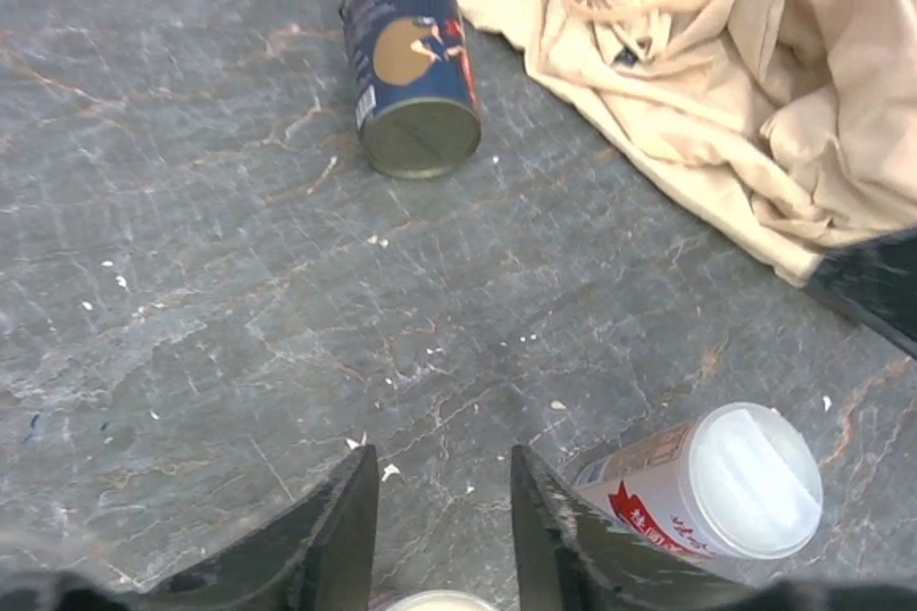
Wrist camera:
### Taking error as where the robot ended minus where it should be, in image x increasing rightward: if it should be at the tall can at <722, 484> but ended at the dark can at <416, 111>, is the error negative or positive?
Negative.

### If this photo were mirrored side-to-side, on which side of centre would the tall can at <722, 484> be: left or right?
Left.

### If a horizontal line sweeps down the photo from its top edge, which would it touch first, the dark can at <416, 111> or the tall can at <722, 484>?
The dark can.

